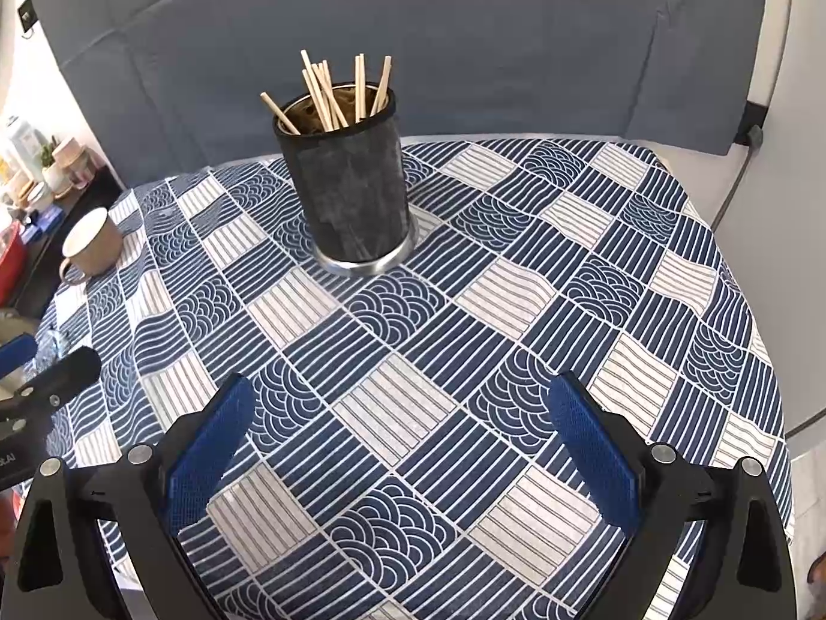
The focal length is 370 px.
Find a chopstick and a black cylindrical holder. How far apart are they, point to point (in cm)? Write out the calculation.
Chopstick: at (266, 97), depth ≈ 28.0 cm
Black cylindrical holder: at (345, 173), depth ≈ 28.7 cm
Offset across the image ≈ 10.2 cm
Depth offset = 28.7 - 28.0 = 0.7 cm
Straight-line distance = √(offset across the image² + depth offset²) = √(10.2² + 0.7²) = 10.2 cm
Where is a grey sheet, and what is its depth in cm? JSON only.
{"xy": [559, 2], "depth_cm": 33.1}
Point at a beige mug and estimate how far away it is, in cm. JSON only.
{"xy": [92, 246], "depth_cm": 40.0}
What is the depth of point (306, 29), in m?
0.39
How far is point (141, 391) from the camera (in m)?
0.31
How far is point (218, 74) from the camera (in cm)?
43.1
